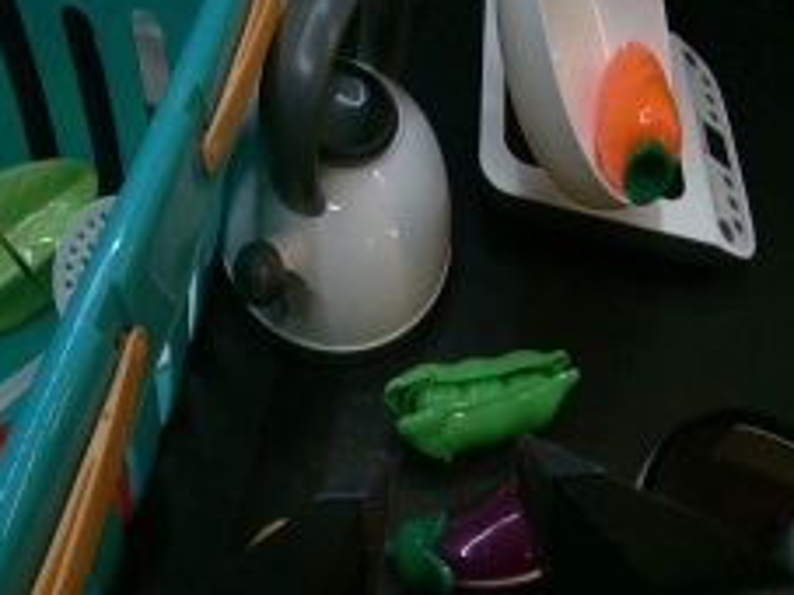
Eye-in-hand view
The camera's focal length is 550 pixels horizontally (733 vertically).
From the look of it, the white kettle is 25 cm from the camera.
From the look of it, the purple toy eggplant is 22 cm from the camera.
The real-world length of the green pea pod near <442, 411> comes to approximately 9 cm.
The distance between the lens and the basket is 23 cm.
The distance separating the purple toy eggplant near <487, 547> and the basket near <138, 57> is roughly 21 cm.
